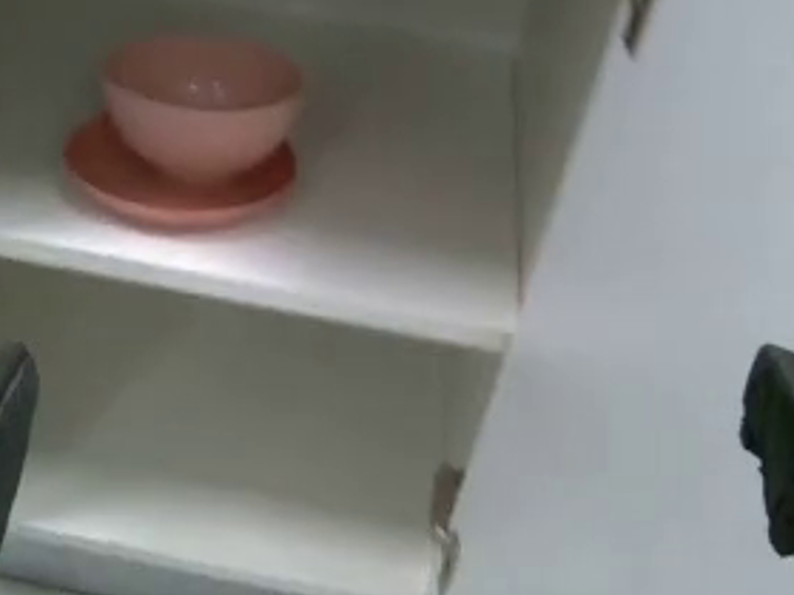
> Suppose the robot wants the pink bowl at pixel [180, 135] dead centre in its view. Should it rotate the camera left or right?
Left
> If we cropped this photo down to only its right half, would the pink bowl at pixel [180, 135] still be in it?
No
